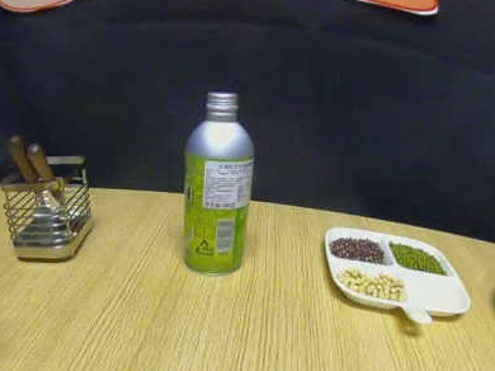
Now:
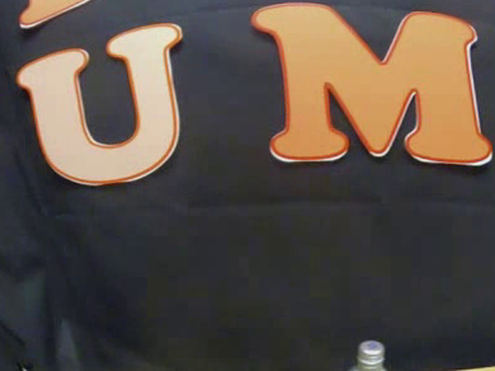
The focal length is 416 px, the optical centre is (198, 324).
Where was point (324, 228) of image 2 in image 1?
[241, 48]
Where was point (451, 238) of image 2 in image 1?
[385, 76]
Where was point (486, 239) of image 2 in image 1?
[428, 86]
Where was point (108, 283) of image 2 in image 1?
[28, 105]
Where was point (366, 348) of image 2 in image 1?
[214, 106]
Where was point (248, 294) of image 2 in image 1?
[156, 112]
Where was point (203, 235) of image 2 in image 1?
[120, 53]
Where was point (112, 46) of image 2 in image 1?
out of view
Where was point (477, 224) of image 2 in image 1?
[418, 68]
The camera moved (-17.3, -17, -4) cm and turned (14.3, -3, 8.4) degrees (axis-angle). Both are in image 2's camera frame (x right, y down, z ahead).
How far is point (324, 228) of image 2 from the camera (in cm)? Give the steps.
Same point in image 1: (241, 48)
Lens distortion: too large to triangulate
Depth: about 64.1 cm
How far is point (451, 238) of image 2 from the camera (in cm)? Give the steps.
Same point in image 1: (385, 76)
Lens distortion: too large to triangulate
Depth: about 59.0 cm
